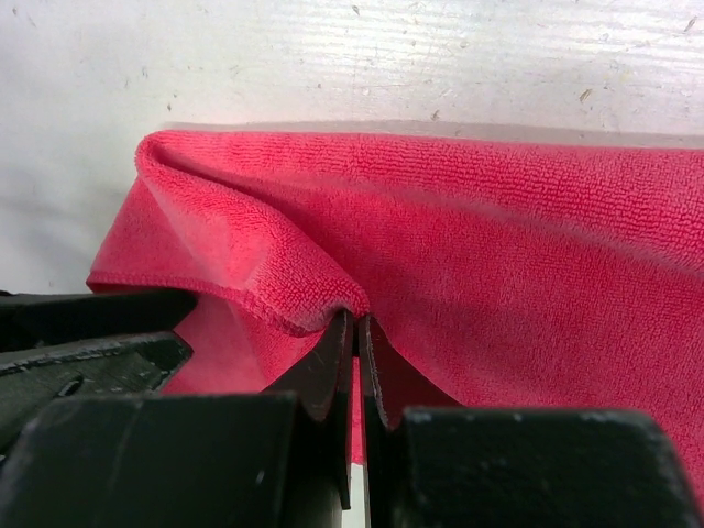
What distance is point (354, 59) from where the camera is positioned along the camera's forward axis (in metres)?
0.147

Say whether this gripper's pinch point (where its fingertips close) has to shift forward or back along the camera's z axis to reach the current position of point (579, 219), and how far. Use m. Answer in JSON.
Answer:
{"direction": "back", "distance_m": 0.031}

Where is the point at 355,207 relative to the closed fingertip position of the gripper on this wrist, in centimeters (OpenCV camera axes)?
(0.0, -4.1, 0.9)

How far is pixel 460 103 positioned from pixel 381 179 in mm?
35

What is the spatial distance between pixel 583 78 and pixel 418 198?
58 mm

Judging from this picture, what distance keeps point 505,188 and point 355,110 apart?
6.2cm

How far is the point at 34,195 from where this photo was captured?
25.0 cm

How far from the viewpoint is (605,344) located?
0.136 m

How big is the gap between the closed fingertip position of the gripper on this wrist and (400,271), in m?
0.026

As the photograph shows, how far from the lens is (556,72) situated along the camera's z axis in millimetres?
124

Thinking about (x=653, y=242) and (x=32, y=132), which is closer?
(x=653, y=242)

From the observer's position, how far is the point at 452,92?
13.8cm

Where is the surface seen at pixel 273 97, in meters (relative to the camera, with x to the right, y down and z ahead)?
(-0.033, -0.066, 0.165)

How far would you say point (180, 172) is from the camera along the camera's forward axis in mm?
179

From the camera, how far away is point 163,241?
0.203 m

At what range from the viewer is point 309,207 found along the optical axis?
0.166 meters

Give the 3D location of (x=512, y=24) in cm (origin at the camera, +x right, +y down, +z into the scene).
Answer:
(4.4, -7.2, 12.5)

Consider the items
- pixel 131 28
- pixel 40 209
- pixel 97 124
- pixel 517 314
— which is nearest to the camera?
pixel 517 314

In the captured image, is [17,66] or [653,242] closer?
[653,242]

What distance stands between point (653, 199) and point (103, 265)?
227 millimetres

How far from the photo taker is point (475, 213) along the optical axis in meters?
0.138

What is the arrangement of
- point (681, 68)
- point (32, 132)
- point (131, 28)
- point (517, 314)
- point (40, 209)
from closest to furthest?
point (681, 68) < point (517, 314) < point (131, 28) < point (32, 132) < point (40, 209)

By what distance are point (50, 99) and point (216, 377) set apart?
166mm

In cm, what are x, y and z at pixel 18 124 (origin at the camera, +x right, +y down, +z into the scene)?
(-18.8, -8.0, 23.5)

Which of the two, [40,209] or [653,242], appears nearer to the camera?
[653,242]

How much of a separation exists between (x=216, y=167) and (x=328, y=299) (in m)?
0.077

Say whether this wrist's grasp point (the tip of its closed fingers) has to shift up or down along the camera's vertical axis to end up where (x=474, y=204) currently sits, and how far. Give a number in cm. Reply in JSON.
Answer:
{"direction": "up", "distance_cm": 3.8}
